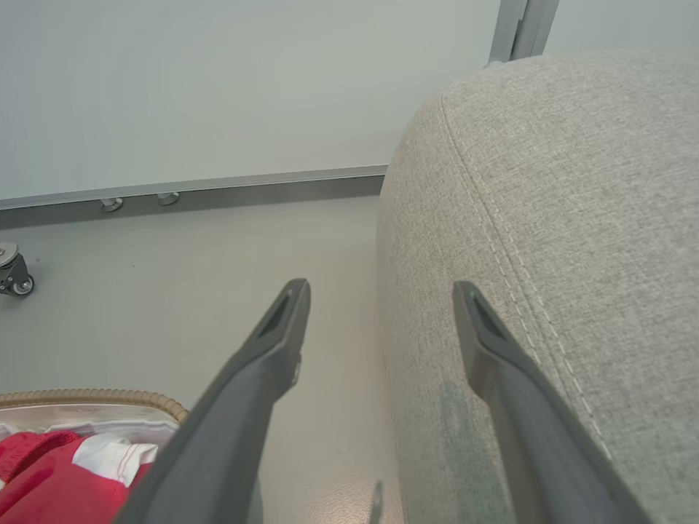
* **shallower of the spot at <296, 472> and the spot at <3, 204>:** the spot at <296, 472>
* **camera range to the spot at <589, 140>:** 16.2 cm
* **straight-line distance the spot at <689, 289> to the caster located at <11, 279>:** 75.1 cm
